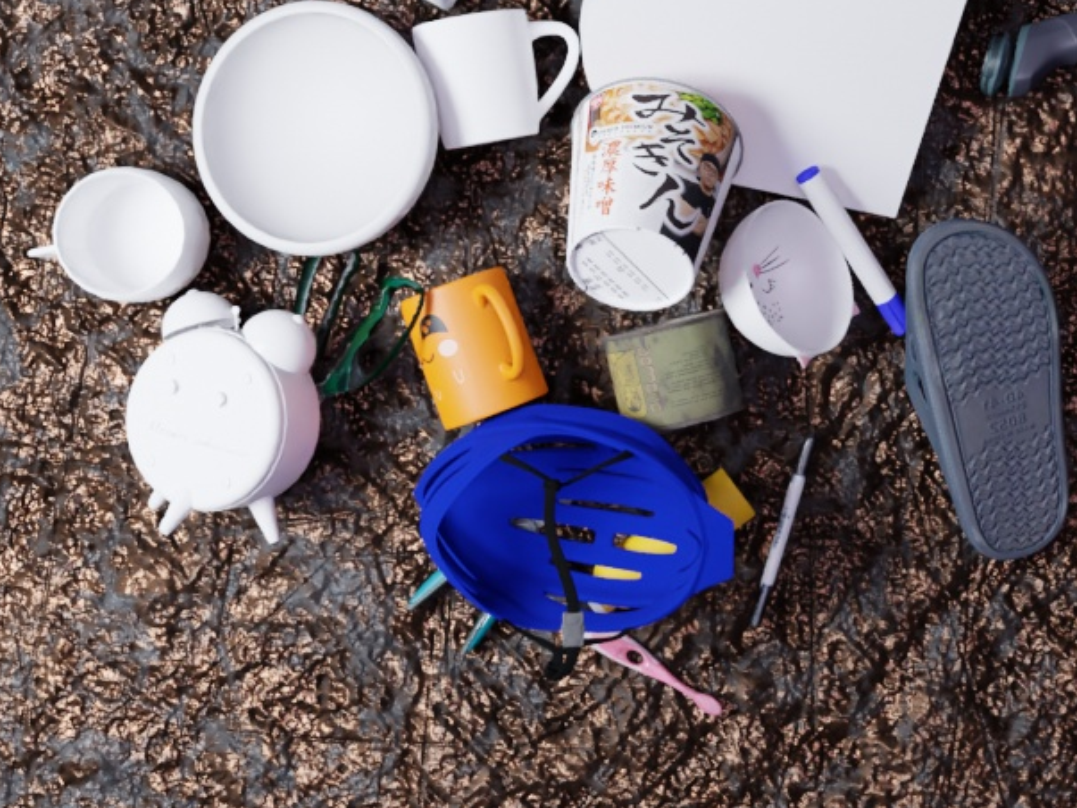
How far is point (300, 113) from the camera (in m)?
1.12
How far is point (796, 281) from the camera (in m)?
1.16
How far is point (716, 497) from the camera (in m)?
1.18
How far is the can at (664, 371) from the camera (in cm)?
117.7
